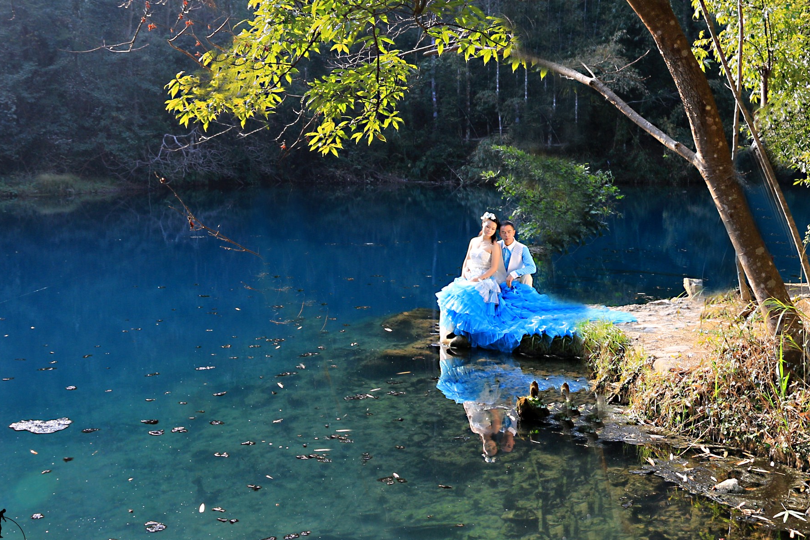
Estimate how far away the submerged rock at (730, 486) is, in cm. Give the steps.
Edge pixels: (713, 487), (744, 489)
Real span ≈ 20.6 cm
Span in pixels = √((744 - 713)² + (489 - 487)²) = 31 px
Focal length ≈ 720 px
Distance = focal length × real span / span in pixels = 720 × 20.6 / 31 = 478.5 cm
